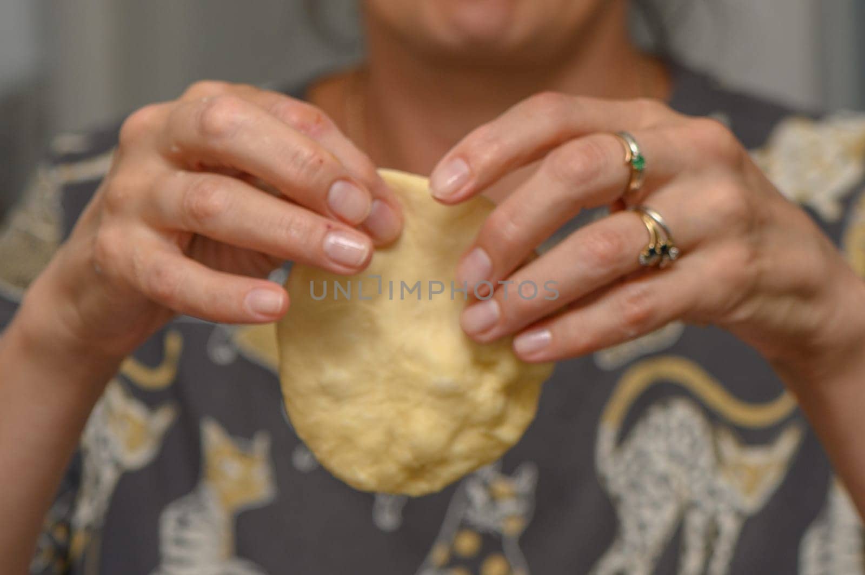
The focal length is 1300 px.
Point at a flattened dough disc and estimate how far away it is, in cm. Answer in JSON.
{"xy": [402, 362], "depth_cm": 46.5}
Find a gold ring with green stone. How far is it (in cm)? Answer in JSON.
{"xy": [633, 161], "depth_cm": 42.2}
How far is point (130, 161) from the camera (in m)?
0.45
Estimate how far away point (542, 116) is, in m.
0.42
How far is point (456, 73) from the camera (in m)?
0.62
